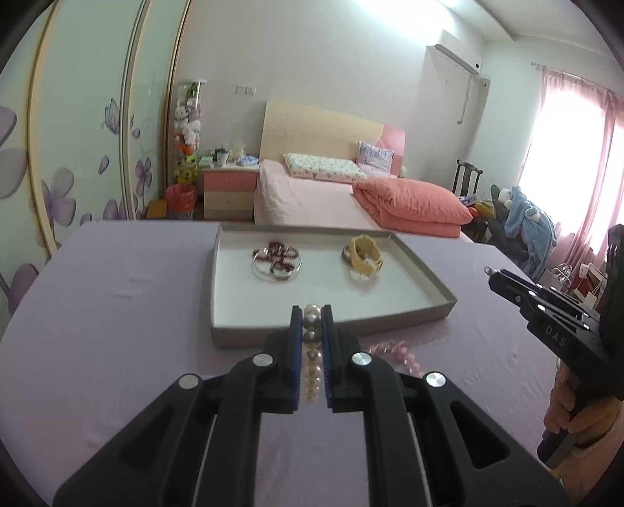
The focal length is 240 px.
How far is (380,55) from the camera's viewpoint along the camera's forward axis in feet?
5.729

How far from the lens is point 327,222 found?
1262 millimetres

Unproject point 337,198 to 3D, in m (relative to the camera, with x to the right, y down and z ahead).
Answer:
(0.171, -0.369, 1.589)

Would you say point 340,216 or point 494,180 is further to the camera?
point 494,180

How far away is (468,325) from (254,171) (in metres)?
1.827

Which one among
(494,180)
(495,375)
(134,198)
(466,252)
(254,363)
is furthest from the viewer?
(494,180)

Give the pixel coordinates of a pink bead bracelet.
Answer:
[393, 351]

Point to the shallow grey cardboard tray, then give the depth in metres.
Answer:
(430, 279), 0.365 metres

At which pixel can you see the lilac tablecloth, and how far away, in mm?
[116, 312], 214 mm

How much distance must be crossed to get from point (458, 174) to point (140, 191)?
122.19 inches

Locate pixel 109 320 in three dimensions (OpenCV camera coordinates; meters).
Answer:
(-0.238, 0.079, 0.201)

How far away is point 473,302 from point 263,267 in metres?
0.378

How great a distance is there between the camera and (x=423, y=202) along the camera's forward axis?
1.294 meters

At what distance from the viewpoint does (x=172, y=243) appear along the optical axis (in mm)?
354

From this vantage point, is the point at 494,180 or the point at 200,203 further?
the point at 494,180

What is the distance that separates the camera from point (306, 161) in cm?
190.8

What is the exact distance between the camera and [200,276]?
1.001ft

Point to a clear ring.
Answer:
(276,260)

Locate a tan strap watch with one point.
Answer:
[365, 255]

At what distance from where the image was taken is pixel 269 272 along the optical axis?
340mm

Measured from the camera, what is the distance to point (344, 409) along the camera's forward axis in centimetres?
6.2

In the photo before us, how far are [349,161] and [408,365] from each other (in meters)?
2.170
